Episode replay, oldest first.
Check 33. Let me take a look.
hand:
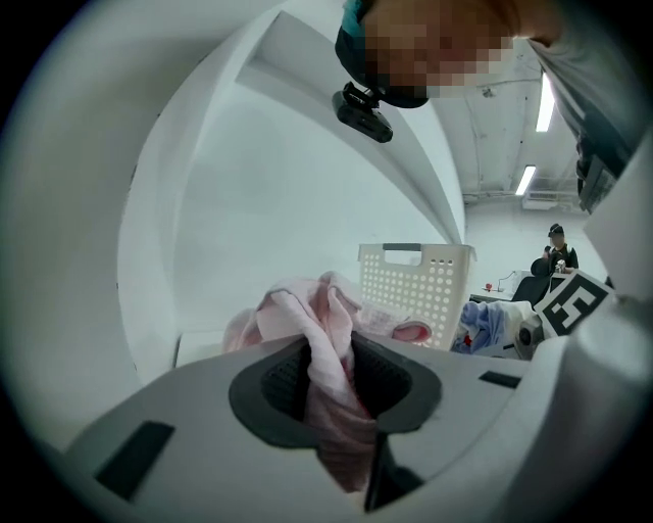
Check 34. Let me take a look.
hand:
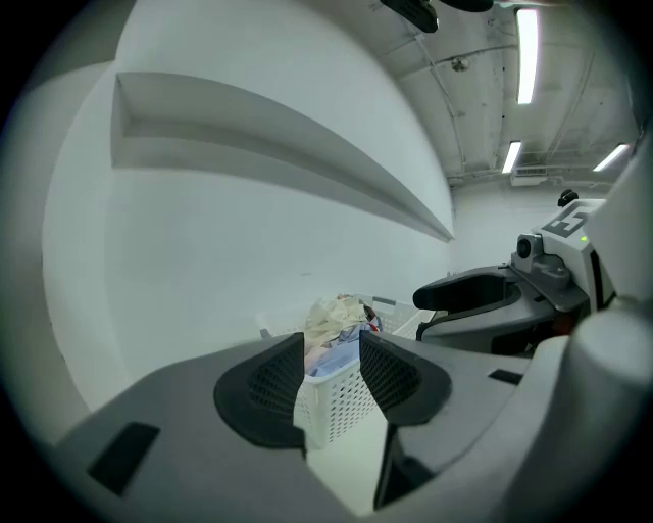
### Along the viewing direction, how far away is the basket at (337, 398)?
Roughly 6.2in.

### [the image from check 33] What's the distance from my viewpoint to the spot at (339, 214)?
Roughly 17.5in.

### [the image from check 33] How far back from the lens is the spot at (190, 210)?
Roughly 8.3in.

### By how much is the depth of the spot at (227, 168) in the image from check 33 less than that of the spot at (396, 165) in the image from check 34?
16.4in.

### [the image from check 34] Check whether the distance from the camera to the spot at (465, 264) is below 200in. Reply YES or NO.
YES.

